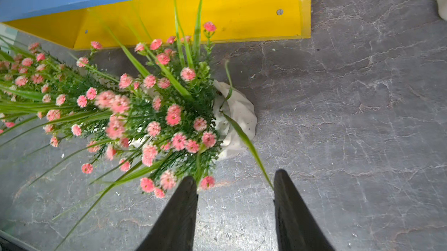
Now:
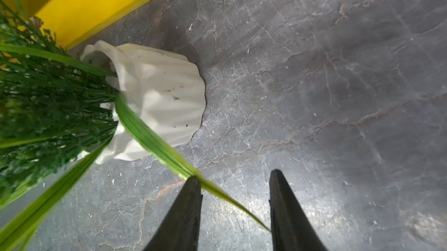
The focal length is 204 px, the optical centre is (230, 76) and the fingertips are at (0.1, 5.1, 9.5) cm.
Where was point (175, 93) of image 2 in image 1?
[249, 125]
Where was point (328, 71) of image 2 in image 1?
[345, 140]
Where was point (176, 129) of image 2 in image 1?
[236, 148]
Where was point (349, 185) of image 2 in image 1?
[345, 211]
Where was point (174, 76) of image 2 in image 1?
[249, 113]
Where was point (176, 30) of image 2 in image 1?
[240, 73]
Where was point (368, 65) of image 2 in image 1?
[369, 144]
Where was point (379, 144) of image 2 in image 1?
[366, 190]
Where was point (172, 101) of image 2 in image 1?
[247, 131]
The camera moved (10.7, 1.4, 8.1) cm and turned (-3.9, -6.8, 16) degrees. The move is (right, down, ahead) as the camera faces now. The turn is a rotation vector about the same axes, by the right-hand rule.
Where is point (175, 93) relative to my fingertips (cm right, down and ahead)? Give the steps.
Match in image 1: (249, 125)
Lens distortion: small
With the camera's turn undone = (249, 125) rotated by (3.9, 6.8, -16) degrees = (284, 101)
Shift in x = 284 - 175 = 109 px
Pixels from centre = 284 - 230 = 54 px
Depth = (focal length * move right - pixels from centre * move ahead) / shift = (204 * 10.7 - 54 * 8.1) / 109 = (2182.8 - 437.4) / 109 = 1745.4 / 109 = 16.0 cm
Right of the camera = (x - centre x) * depth / focal length = (175 - 230) * 16.0 / 204 = -4.3 cm
Down from the camera = (y - centre y) * depth / focal length = (93 - 76) * 16.0 / 204 = 1.3 cm
Offset = (right, down, depth) - fingertips = (-4.3, 1.3, 16.0) - (0.1, 5.1, 9.5) = (-4.4, -3.8, 6.5) cm
Would closing now pinch that exact spot? no
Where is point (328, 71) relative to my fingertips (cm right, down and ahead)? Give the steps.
Match in image 1: (345, 140)
Lens distortion: small
With the camera's turn undone = (345, 140) rotated by (3.9, 6.8, -16) degrees = (390, 90)
Shift in x = 390 - 328 = 62 px
Pixels from centre = 390 - 230 = 160 px
Depth = (focal length * move right - pixels from centre * move ahead) / shift = (204 * 10.7 - 160 * 8.1) / 62 = (2182.8 - 1296) / 62 = 886.8 / 62 = 14.3 cm
Right of the camera = (x - centre x) * depth / focal length = (328 - 230) * 14.3 / 204 = 6.9 cm
Down from the camera = (y - centre y) * depth / focal length = (71 - 76) * 14.3 / 204 = -0.4 cm
Offset = (right, down, depth) - fingertips = (6.9, -0.4, 14.3) - (0.1, 5.1, 9.5) = (6.8, -5.5, 4.8) cm
Would closing now pinch that exact spot? no
